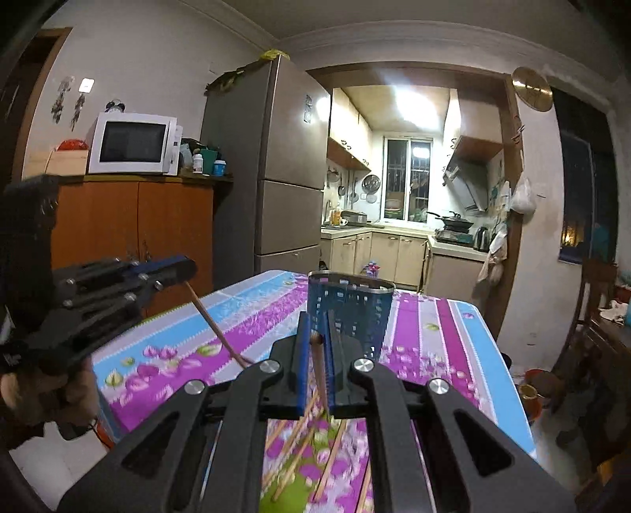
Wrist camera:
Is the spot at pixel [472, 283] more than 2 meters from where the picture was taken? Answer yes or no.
No.
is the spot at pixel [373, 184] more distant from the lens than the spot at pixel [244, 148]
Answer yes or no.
Yes.
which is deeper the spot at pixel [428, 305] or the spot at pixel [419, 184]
That would be the spot at pixel [419, 184].
